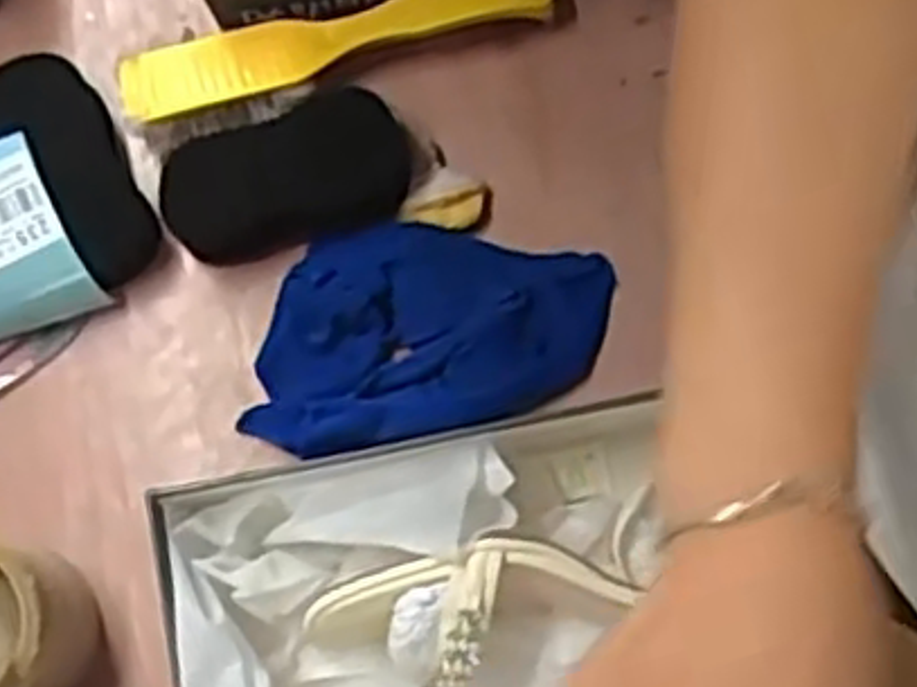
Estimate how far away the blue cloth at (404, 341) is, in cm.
67.7
